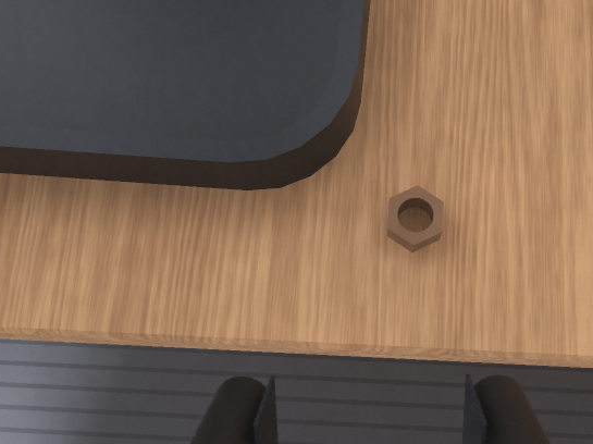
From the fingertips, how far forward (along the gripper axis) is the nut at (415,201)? 11.3cm.
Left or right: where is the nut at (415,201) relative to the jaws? Right.
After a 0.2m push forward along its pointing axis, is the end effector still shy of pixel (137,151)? No.
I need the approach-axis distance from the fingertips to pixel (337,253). 11.0cm.
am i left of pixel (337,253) No.
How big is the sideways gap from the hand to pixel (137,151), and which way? Left: 7.7cm.
